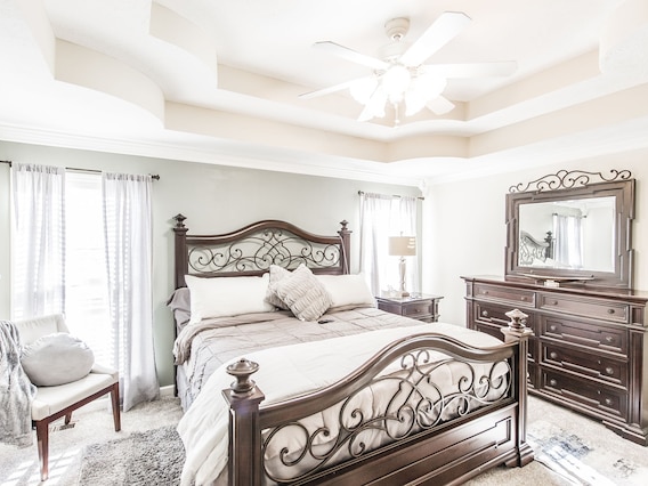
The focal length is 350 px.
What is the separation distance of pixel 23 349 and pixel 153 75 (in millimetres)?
2078

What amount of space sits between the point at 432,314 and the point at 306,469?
306 cm

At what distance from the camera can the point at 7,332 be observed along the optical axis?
7.34 ft

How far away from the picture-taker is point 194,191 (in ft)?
11.4

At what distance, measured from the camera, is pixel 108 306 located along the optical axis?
3088 millimetres

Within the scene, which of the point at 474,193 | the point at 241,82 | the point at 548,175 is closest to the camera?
the point at 241,82

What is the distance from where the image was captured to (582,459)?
240cm

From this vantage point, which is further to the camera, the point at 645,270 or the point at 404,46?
the point at 645,270

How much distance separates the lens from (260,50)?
8.00 feet

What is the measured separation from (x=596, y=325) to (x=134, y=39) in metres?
3.93

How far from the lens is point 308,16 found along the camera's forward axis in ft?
6.81

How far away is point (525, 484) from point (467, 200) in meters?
3.22

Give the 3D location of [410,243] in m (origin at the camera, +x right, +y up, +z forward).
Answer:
(1.05, -0.01, 4.24)

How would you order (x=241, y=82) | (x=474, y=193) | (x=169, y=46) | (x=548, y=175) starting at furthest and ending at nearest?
(x=474, y=193), (x=548, y=175), (x=241, y=82), (x=169, y=46)

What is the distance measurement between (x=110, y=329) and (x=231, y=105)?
2.24m

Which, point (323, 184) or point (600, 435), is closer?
point (600, 435)

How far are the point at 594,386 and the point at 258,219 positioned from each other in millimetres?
3438

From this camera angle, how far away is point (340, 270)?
4277 millimetres

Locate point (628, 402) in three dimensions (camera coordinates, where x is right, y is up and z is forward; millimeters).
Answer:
(2349, -1229, 2689)

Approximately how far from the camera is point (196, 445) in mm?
1489

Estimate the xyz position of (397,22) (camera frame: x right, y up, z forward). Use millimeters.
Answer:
(443, 1329, 2095)

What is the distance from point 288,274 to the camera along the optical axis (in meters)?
3.48
